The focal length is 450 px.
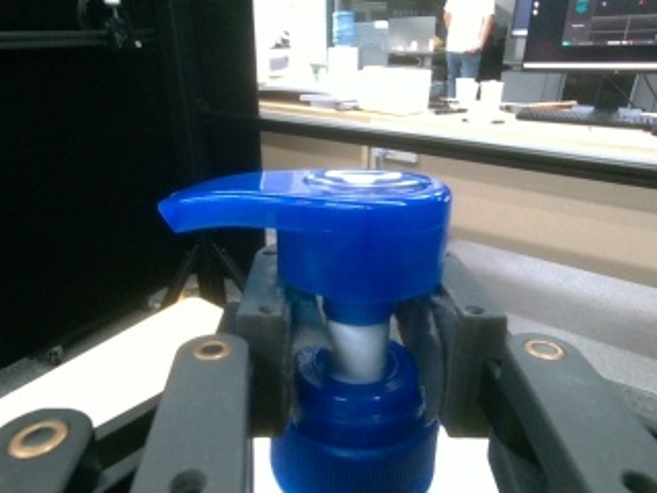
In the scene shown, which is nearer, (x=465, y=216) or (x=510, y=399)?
(x=510, y=399)

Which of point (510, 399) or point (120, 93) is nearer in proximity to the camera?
point (510, 399)

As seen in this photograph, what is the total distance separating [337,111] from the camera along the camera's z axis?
1678mm

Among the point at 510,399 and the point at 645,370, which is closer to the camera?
the point at 510,399

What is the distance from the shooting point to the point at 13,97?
1108 mm

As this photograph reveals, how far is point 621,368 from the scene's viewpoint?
1.49 meters

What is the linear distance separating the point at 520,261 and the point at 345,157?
1.00 metres

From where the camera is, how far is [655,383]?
4.679ft

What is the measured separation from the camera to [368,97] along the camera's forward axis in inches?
67.37

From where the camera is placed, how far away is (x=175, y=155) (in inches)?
59.98

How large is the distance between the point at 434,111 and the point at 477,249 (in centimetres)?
82.6

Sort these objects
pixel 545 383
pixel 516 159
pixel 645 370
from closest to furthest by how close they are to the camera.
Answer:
pixel 545 383
pixel 516 159
pixel 645 370

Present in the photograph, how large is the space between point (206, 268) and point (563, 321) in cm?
136.9

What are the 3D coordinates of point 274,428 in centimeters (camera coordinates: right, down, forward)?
(-1.0, 3.2, 7.8)

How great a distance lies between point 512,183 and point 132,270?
1315mm

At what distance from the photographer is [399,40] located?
4.65m

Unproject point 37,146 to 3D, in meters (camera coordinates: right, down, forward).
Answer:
(-0.800, -0.274, 1.184)

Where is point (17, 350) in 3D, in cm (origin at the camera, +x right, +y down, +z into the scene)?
(-94.2, 31.4, 129.6)

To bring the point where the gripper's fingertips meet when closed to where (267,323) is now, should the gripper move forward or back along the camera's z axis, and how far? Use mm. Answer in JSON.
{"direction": "back", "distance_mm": 38}

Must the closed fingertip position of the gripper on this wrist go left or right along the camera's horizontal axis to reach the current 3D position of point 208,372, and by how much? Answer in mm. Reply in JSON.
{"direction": "left", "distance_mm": 21}

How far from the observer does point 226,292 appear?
5.993ft

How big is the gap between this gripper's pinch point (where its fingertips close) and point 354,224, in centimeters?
4.1

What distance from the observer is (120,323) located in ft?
5.24

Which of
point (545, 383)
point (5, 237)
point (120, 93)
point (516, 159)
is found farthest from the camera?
point (120, 93)

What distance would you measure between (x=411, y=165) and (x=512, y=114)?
40.1 cm

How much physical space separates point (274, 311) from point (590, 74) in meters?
1.90

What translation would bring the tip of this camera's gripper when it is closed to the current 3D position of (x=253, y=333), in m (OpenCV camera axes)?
(-0.017, 0.006, -0.038)
